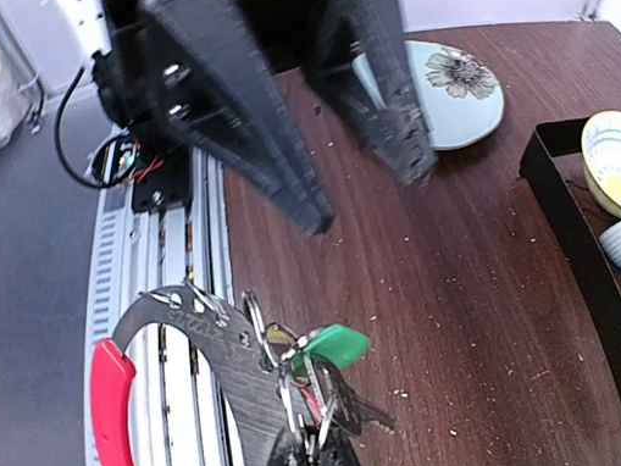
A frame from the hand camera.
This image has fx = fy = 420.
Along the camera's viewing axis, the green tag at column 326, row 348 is 0.106 m out.
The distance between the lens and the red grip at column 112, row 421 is 0.120 m.
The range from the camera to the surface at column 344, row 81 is 0.149 m.
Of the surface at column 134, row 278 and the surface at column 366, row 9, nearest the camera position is the surface at column 366, row 9.
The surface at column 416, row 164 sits 0.125 m from the camera.
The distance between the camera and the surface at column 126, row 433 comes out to 0.122 m.
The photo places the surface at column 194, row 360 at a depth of 0.339 m.
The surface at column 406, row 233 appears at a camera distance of 0.379 m.
